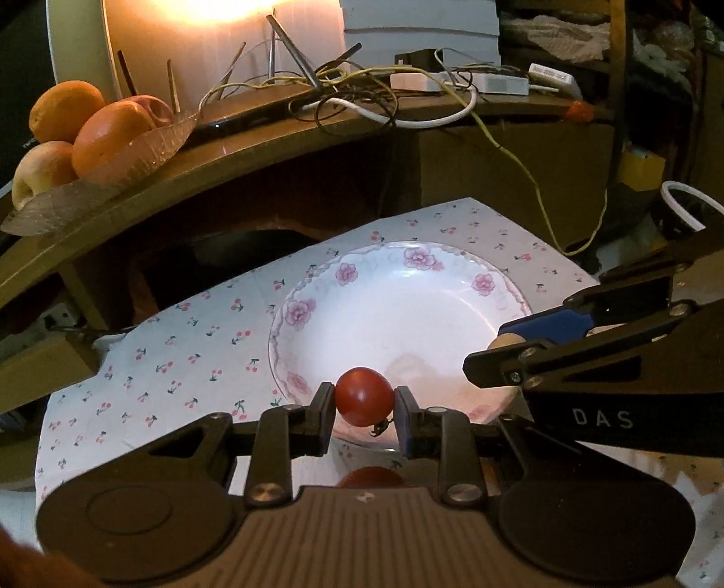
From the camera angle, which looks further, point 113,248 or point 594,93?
point 594,93

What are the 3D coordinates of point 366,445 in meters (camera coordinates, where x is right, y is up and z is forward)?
(0.001, -0.070, 0.168)

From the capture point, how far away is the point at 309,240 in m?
0.385

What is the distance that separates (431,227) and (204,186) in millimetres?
234

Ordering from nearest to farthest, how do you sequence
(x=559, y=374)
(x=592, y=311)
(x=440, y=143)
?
(x=559, y=374)
(x=592, y=311)
(x=440, y=143)

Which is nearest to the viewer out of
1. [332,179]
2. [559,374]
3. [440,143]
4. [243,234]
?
[559,374]

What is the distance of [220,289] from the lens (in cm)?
32.7

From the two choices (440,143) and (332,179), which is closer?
(440,143)

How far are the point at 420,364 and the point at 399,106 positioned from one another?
27.8 centimetres

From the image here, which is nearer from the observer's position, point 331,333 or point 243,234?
point 331,333

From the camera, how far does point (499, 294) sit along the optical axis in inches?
9.44

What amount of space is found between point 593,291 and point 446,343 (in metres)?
0.123

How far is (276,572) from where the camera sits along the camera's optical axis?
39 millimetres

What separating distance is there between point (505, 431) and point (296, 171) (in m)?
0.411

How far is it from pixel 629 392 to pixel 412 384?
16.8 cm

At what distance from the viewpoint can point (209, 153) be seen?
27.4cm

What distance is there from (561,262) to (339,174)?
1.022 feet

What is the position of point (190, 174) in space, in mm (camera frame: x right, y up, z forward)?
(-148, 118, 243)

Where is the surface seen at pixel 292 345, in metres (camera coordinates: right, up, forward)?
(-0.051, -0.023, 0.235)

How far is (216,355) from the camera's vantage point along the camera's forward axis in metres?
0.265

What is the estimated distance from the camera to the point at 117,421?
0.221 meters

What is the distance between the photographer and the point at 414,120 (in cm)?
30.7

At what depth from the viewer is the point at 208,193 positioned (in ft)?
1.217
